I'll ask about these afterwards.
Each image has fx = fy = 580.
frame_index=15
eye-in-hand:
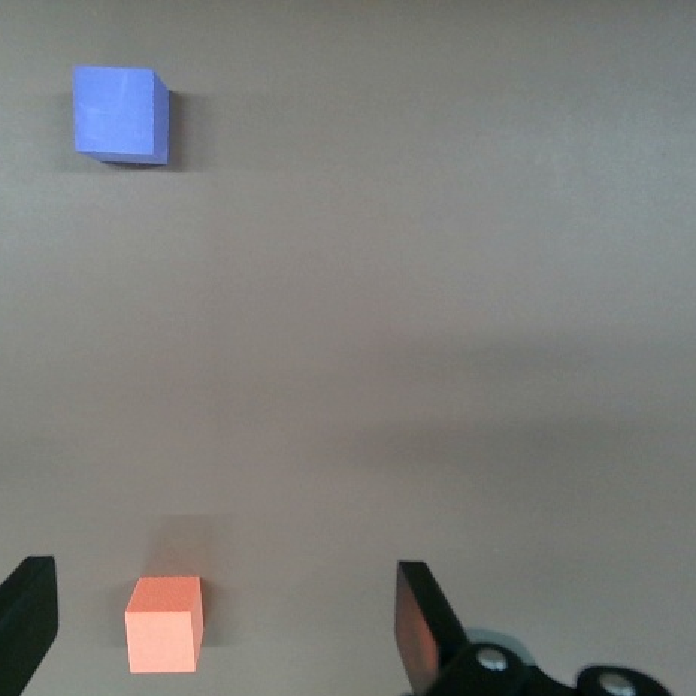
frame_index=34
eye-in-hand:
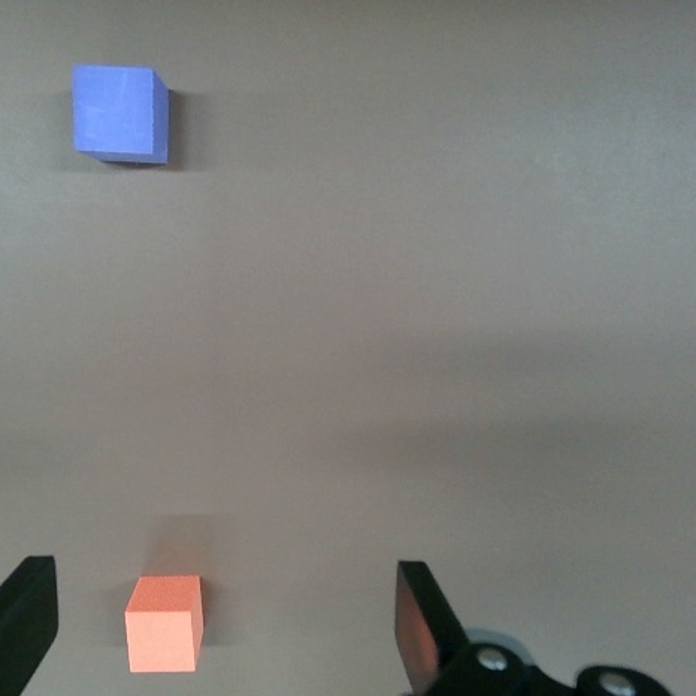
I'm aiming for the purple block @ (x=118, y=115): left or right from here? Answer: Left.
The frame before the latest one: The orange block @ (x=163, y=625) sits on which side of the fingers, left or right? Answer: Left.
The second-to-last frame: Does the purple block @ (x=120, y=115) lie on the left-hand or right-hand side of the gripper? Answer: Left.
